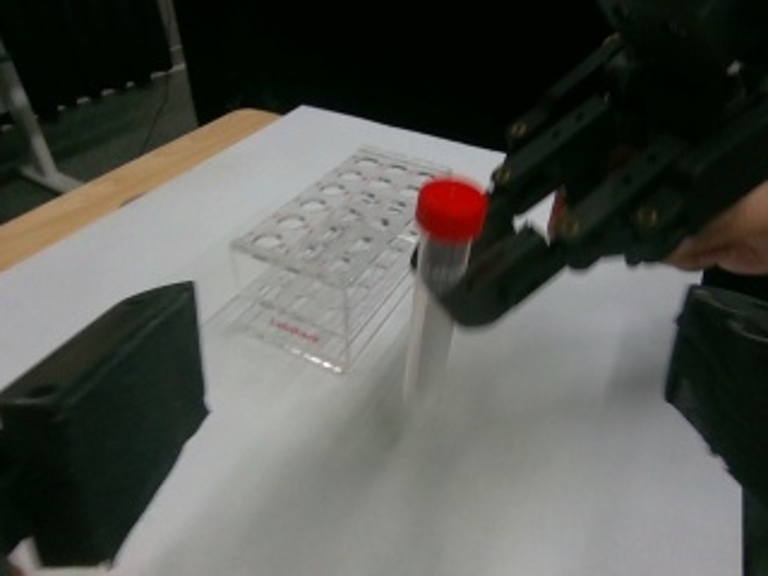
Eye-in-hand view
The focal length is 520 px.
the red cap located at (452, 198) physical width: 2.0 cm
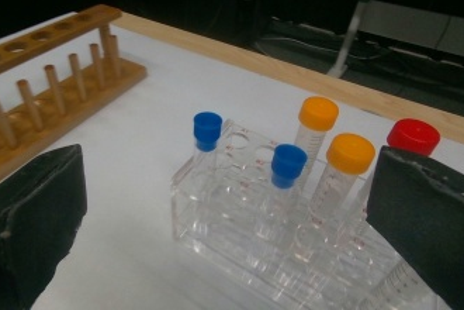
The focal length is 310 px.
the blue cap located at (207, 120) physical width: 1.4 cm
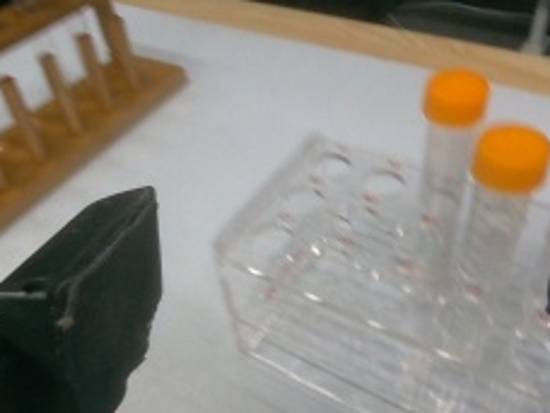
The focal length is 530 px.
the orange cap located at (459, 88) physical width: 1.9 cm
